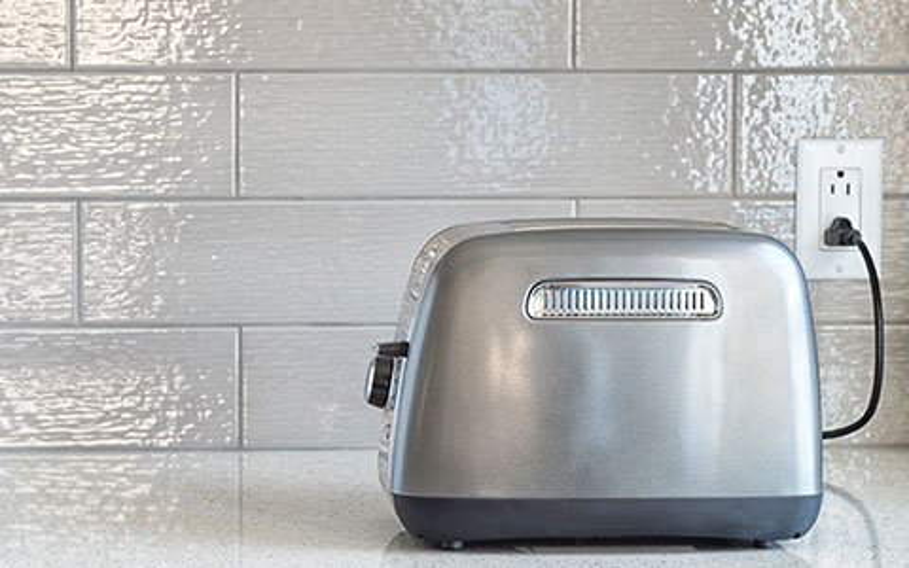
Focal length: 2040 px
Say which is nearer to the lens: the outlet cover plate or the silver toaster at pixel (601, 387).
The nearer to the camera, of the outlet cover plate and the silver toaster at pixel (601, 387), is the silver toaster.
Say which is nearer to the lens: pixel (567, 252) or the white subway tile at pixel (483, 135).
The nearer to the camera, of pixel (567, 252) and the white subway tile at pixel (483, 135), is pixel (567, 252).
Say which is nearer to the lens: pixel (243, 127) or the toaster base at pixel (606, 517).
The nearer to the camera, of pixel (243, 127) and the toaster base at pixel (606, 517), is the toaster base at pixel (606, 517).
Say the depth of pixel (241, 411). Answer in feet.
The camera is separated from pixel (241, 411) by 6 feet.
